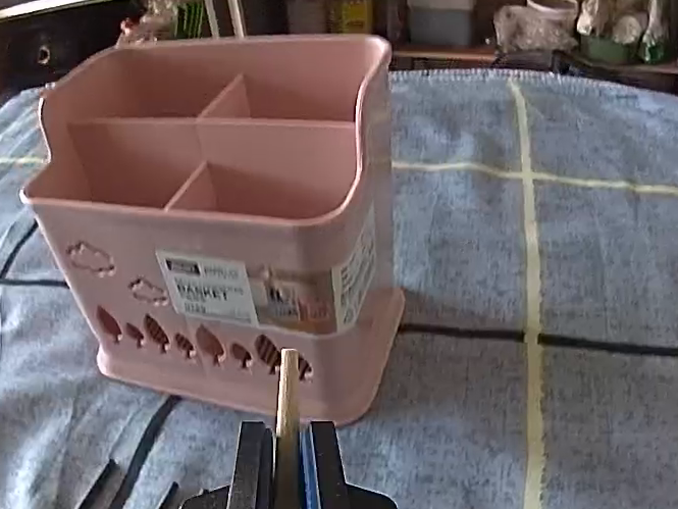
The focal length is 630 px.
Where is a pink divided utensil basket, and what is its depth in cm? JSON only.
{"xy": [212, 192], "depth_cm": 26.6}
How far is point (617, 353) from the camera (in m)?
0.272
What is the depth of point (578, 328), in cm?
28.8
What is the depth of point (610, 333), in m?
0.282
